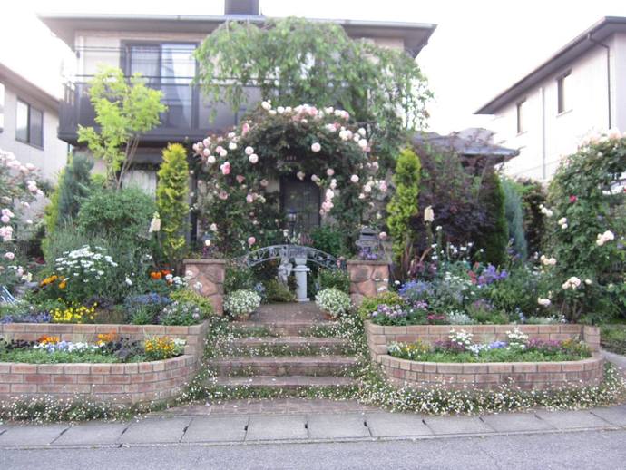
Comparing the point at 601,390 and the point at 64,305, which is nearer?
the point at 601,390

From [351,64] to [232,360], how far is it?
637 centimetres

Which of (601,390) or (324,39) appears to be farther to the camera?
(324,39)

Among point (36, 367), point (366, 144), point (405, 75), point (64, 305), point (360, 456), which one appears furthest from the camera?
point (405, 75)

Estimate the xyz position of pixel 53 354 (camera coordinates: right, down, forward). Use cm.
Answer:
(-263, 121, 533)

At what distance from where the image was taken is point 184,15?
12.2 m

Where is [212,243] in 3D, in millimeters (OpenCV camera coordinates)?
(-1582, 136, 8273)

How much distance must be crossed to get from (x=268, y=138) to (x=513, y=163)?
1226 centimetres

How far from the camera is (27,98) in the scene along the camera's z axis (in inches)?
654

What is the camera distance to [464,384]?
528cm

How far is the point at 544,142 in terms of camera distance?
16203 millimetres

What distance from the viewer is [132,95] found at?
10469 mm

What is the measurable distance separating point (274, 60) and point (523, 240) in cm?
625

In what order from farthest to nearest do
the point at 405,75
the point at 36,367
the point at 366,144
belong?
the point at 405,75
the point at 366,144
the point at 36,367

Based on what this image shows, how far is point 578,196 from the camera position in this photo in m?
6.35

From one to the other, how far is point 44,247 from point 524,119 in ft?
50.3

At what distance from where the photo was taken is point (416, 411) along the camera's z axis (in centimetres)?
514

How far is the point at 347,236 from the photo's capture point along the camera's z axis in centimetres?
843

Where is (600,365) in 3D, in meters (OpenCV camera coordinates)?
(3.12, 1.41, 5.69)

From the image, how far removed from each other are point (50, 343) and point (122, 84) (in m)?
6.58

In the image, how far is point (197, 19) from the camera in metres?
12.2

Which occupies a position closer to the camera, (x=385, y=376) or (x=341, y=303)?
(x=385, y=376)

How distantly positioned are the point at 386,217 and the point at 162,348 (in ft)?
16.0
